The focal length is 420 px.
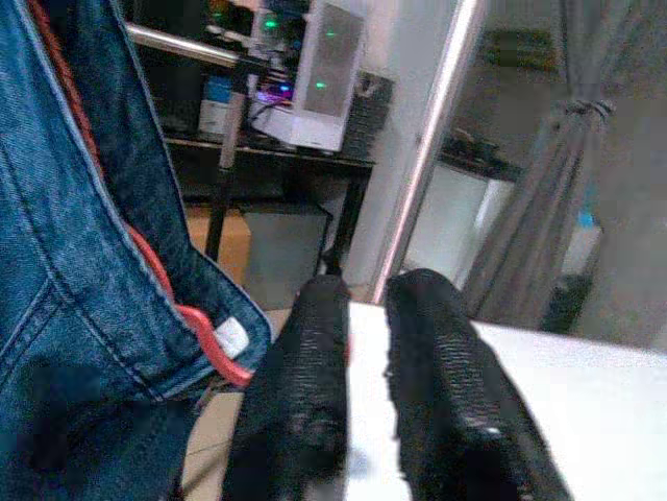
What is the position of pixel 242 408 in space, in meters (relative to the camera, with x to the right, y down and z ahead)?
(-0.013, 0.025, 0.063)

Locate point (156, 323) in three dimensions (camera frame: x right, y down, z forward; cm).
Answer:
(-6.1, 2.7, 14.9)

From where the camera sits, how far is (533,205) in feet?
3.814

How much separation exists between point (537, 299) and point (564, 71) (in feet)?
2.036

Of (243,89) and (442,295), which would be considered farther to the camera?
(243,89)

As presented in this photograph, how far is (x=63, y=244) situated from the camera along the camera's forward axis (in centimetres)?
13.7

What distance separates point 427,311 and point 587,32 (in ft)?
4.265

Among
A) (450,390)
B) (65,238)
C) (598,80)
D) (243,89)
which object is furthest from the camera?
(598,80)

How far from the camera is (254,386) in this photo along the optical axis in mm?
65

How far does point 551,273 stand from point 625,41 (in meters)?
0.599

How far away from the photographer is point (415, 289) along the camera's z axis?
84mm

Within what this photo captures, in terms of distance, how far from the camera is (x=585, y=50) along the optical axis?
3.500 feet

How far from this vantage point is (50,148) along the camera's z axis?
0.129m

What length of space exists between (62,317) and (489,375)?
0.141 meters

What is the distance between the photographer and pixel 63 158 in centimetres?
13.0

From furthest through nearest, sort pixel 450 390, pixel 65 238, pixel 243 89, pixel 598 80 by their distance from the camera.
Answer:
pixel 598 80 → pixel 243 89 → pixel 65 238 → pixel 450 390

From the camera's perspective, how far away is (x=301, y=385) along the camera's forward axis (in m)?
0.061

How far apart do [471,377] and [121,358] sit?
132 millimetres

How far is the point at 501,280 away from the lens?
1.248 metres

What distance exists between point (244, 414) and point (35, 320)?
11.9 centimetres

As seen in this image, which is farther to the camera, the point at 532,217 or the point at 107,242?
the point at 532,217

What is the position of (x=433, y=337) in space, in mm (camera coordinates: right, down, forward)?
(17, 15, 70)
